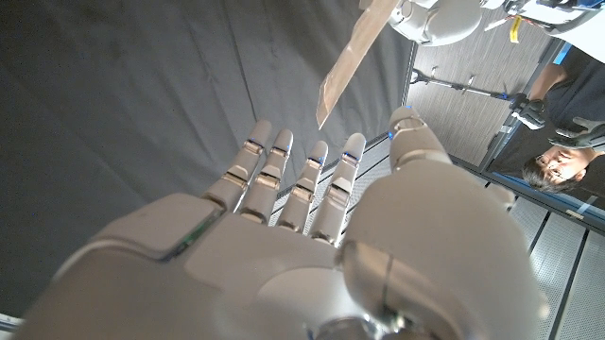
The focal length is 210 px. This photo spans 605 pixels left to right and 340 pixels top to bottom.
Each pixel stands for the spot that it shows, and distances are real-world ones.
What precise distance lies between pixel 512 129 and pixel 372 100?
1.377 m

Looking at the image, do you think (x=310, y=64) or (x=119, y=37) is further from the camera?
(x=310, y=64)

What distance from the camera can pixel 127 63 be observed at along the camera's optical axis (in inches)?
16.34

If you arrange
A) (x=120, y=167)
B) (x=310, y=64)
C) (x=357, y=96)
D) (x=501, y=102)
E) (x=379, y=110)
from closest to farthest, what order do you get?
(x=120, y=167) < (x=310, y=64) < (x=357, y=96) < (x=379, y=110) < (x=501, y=102)

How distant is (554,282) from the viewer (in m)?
1.255

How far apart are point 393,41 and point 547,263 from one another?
1616 millimetres

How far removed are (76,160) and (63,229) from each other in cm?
18.2

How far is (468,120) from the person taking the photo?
5.768ft

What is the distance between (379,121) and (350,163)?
105.2 centimetres

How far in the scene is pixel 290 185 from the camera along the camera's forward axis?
899mm

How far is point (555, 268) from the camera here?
4.268 feet

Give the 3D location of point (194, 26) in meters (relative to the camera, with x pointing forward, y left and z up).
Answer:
(0.451, 0.240, 0.299)

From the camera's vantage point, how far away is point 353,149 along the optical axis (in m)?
0.131

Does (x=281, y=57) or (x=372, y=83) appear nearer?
(x=281, y=57)

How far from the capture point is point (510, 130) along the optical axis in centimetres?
157.6

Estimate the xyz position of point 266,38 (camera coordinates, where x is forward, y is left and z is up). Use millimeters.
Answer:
(554, 106, 340)

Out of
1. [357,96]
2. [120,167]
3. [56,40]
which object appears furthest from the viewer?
[357,96]

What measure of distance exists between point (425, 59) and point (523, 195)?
50.37 inches

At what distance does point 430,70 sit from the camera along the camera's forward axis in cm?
181.1

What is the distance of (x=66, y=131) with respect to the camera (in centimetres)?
41.4

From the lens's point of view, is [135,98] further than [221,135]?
No

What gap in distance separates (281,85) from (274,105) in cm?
5.9

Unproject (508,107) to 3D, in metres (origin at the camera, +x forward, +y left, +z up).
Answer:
(1.543, -1.484, 0.478)
